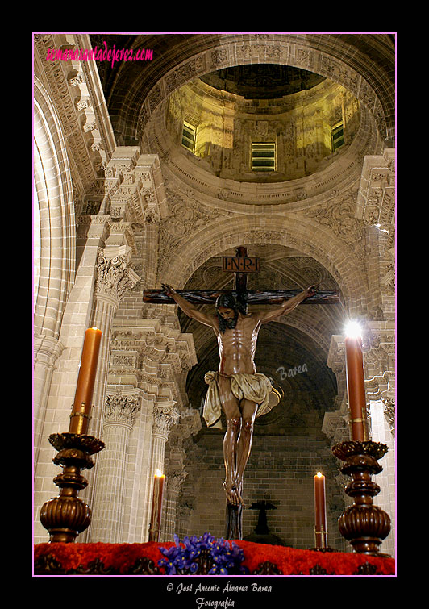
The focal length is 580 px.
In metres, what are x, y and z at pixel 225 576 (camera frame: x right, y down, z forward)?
(0.05, 1.33, 2.83)

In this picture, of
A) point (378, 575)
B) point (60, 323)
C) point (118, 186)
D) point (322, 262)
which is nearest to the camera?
point (378, 575)

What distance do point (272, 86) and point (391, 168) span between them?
9.89 meters

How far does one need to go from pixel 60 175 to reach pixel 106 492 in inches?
239

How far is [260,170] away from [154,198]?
824 cm

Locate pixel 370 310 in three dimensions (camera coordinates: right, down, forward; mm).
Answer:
(3639, 150, 13469)

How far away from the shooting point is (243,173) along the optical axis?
16844mm

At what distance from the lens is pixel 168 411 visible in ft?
43.4

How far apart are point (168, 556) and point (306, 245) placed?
13.1 meters

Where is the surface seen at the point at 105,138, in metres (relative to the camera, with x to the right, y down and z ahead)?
(-1.62, -2.46, 8.55)

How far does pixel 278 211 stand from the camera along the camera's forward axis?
1573 centimetres

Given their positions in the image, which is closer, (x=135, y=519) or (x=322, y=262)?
(x=135, y=519)

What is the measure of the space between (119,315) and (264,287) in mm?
8277

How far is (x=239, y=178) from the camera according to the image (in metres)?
16.7

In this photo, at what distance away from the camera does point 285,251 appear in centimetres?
1852

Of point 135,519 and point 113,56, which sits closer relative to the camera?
point 113,56

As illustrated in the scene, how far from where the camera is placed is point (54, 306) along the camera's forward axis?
24.5 feet

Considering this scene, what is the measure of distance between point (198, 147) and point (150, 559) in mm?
15196

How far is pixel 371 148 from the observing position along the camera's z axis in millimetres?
14227

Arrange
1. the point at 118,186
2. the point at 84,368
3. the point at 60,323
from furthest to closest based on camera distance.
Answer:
1. the point at 118,186
2. the point at 60,323
3. the point at 84,368

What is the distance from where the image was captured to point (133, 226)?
9.38m

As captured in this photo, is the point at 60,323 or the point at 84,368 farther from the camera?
the point at 60,323

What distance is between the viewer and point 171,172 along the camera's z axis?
15.2 meters
